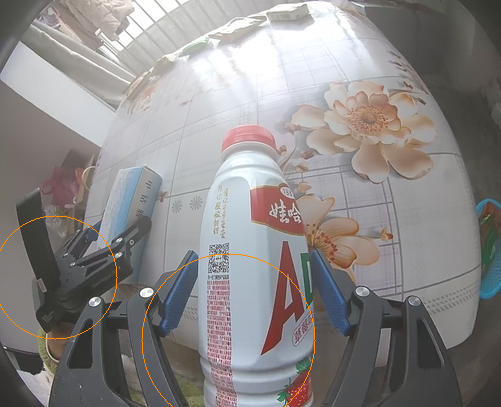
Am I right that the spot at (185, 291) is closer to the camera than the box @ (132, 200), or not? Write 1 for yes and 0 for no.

1

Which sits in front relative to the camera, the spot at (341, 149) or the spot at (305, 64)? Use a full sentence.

Between the spot at (341, 149) and the spot at (305, 64), the one more in the foreground is the spot at (341, 149).

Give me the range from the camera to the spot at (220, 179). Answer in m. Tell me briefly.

The depth of the spot at (220, 179) is 0.109 meters.

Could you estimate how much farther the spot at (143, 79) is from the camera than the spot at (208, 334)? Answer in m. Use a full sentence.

The depth offset of the spot at (143, 79) relative to the spot at (208, 334) is 0.319 meters.

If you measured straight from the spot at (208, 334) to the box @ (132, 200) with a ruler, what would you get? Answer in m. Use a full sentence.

The straight-line distance between the spot at (208, 334) and the box @ (132, 200) is 0.177 meters.

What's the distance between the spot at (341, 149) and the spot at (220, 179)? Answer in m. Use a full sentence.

The spot at (341, 149) and the spot at (220, 179) sit about 0.106 meters from each other.

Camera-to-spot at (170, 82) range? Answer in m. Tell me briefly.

The spot at (170, 82) is at a depth of 0.324 meters.

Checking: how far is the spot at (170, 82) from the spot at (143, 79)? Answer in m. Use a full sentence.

As the crow flies, the spot at (170, 82) to the spot at (143, 79) is 0.180 meters.

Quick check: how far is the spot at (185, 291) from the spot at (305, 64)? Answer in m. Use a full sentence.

Measured in 3D, the distance from the spot at (185, 291) to the spot at (305, 64) is 0.270 meters.

